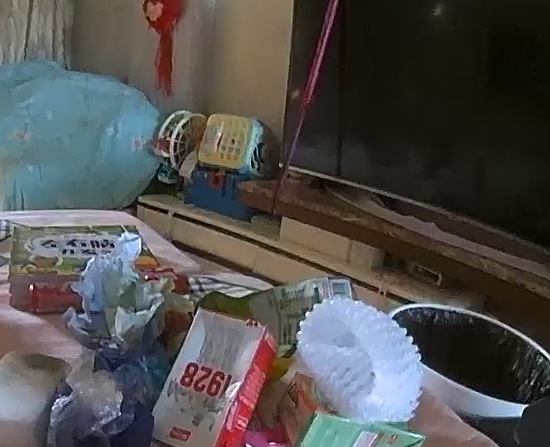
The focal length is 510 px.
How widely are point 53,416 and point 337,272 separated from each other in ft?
3.91

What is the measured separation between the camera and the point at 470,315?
0.57 meters

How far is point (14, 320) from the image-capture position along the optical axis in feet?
1.35

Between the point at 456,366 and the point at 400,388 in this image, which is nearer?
the point at 400,388

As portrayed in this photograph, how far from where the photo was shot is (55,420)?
0.801 ft

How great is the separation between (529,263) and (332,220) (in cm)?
56.2

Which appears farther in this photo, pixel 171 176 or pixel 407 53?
pixel 171 176

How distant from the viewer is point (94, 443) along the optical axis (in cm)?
24.6

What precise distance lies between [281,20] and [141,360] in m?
1.75

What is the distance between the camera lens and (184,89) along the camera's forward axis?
2035 millimetres

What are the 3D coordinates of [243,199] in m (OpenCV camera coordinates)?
(-0.095, -0.073, 1.576)

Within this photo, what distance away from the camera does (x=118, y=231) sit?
632 millimetres

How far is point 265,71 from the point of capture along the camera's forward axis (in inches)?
74.34

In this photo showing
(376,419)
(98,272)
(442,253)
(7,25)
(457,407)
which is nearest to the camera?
(376,419)

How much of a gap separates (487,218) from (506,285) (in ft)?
0.87

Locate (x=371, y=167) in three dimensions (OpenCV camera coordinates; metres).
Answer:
(0.304, -0.181, 1.568)

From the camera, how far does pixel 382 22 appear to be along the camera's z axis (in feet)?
4.79

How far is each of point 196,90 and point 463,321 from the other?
1681mm

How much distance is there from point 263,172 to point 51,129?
801mm

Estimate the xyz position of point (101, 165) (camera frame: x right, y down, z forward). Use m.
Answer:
(-0.603, -0.224, 1.749)

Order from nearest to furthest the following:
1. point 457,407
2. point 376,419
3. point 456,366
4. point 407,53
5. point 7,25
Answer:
point 376,419 < point 457,407 < point 456,366 < point 407,53 < point 7,25

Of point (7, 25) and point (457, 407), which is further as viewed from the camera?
point (7, 25)

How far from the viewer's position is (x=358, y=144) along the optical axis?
158.5 cm
